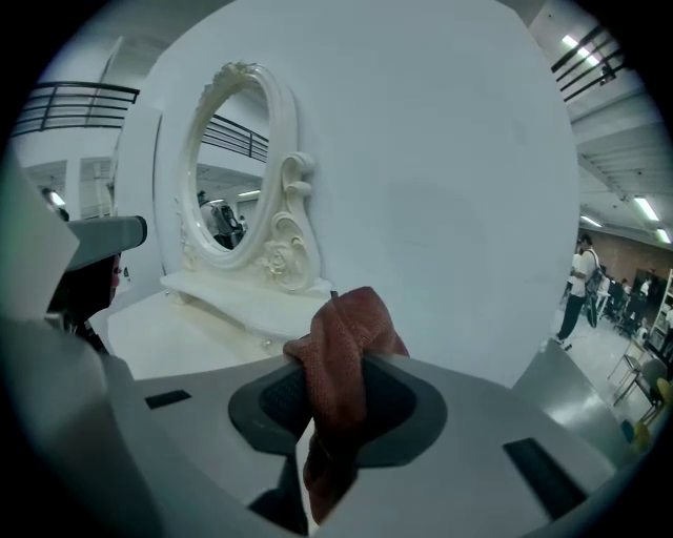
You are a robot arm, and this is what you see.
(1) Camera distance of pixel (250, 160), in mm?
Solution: approximately 3355 mm
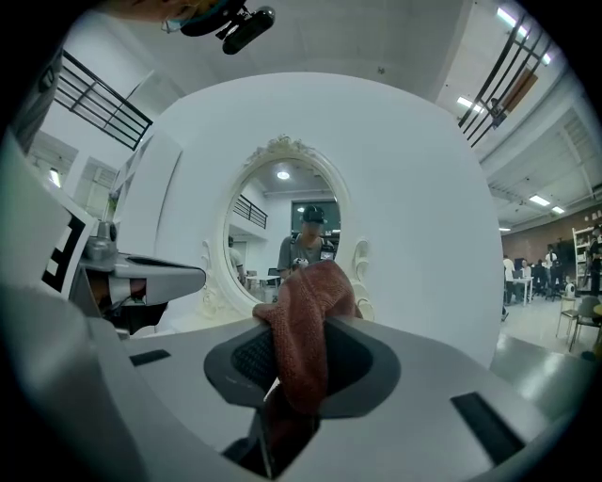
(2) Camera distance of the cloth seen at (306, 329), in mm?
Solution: approximately 87 mm
